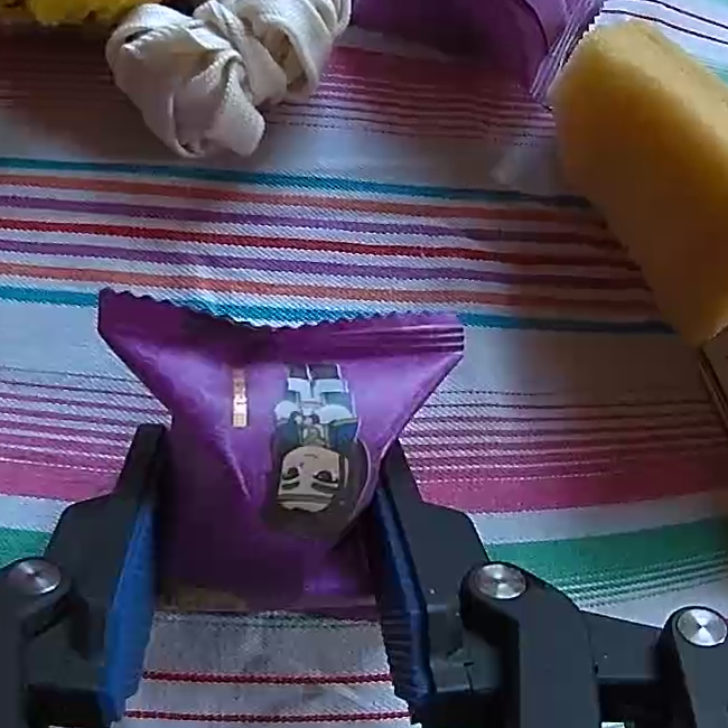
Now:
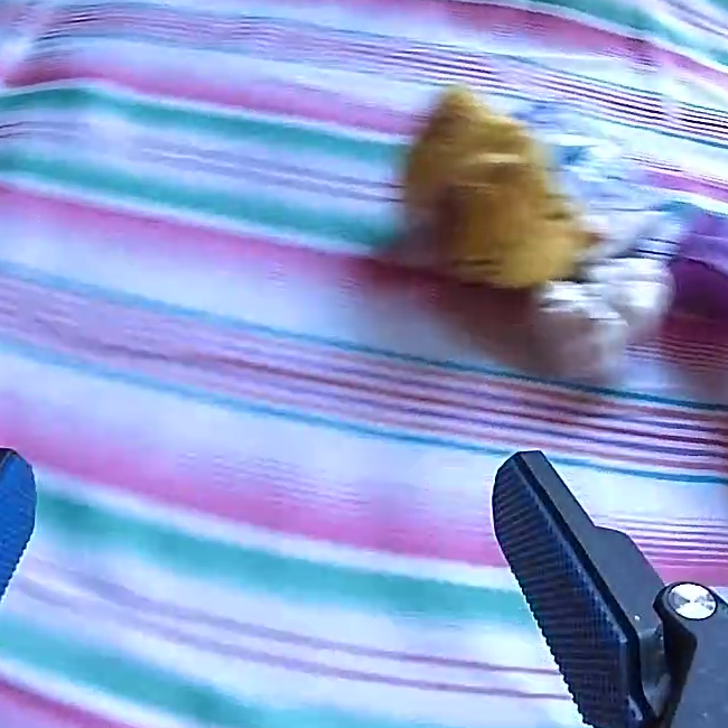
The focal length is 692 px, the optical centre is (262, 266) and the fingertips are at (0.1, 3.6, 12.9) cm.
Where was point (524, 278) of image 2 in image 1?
[74, 1]
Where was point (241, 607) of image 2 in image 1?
out of view
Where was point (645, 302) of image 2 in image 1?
[293, 16]
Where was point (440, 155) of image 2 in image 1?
out of view
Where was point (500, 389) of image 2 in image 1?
[73, 191]
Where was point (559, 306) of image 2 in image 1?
[139, 38]
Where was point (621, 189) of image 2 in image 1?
out of view
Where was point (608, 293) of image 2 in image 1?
[231, 10]
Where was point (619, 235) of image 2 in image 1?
out of view
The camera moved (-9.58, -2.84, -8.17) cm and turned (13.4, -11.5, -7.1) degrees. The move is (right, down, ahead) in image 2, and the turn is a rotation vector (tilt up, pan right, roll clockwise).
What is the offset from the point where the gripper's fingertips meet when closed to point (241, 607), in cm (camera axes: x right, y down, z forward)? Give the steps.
In image 1: out of view, so can't triangulate
Depth ≈ 18.7 cm
Right of the camera ≈ -0.6 cm
Down from the camera ≈ 10.1 cm
Offset = (right, down, depth) − fingertips = (-0.6, 10.1, 18.7) − (0.1, 3.6, 12.9) = (-0.7, 6.5, 5.8) cm
If I closed now, would that point be between the fingertips? no
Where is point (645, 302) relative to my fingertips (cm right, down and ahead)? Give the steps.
In image 1: (293, 16)
Lens distortion: too large to triangulate
Depth ≈ 21.6 cm
Right of the camera ≈ 13.5 cm
Down from the camera ≈ 1.3 cm
Offset = (right, down, depth) − fingertips = (13.5, 1.3, 21.6) − (0.1, 3.6, 12.9) = (13.4, -2.3, 8.7) cm
If I closed now, would that point be between the fingertips? no
